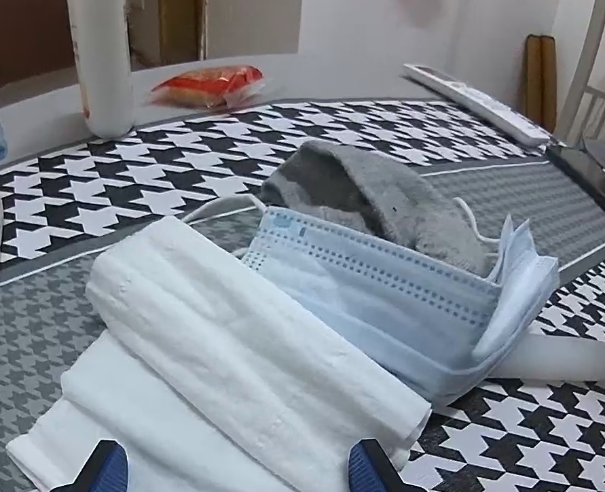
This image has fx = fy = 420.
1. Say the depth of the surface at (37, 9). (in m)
2.535
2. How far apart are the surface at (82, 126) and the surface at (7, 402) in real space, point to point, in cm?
23.7
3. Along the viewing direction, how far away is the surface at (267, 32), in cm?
141.0
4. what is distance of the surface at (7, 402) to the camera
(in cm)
11.2
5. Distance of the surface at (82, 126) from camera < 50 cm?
yes
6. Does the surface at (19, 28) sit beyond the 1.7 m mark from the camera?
yes
